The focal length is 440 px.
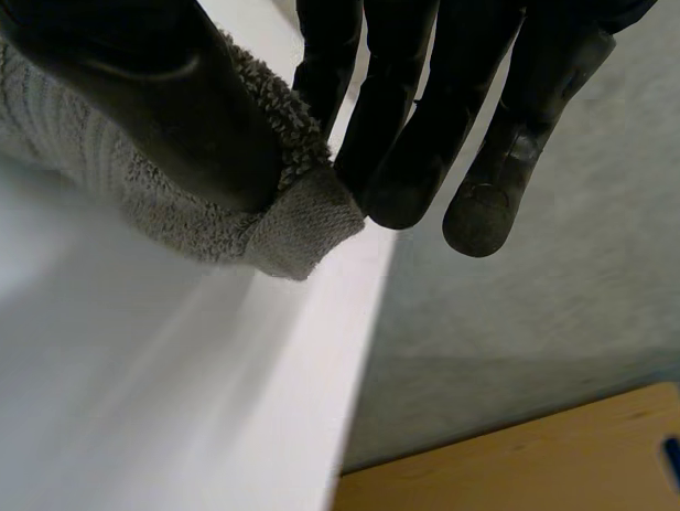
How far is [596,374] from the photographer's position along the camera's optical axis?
2.578ft

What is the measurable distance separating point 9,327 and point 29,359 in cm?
1.5

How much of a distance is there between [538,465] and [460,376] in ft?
0.67

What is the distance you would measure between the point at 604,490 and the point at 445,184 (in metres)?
0.57

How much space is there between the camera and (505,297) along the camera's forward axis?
73.3cm

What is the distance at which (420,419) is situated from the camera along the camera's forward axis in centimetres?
97.4

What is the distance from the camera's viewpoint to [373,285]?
41.3cm

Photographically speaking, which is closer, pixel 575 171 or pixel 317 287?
pixel 317 287

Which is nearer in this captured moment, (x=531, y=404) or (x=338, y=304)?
(x=338, y=304)

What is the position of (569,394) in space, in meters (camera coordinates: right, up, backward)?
(0.440, -0.267, -0.828)

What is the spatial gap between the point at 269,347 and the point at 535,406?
2.539 feet

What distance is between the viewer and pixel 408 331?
0.83 metres

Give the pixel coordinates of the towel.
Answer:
[154, 203]

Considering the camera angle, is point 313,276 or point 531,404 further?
point 531,404

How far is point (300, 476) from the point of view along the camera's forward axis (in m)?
0.26

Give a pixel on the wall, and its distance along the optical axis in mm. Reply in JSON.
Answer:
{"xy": [564, 259], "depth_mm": 669}

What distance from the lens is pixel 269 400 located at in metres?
0.26

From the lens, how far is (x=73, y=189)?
0.21m

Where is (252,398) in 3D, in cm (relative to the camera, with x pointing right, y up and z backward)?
(-5.0, -8.2, -24.9)
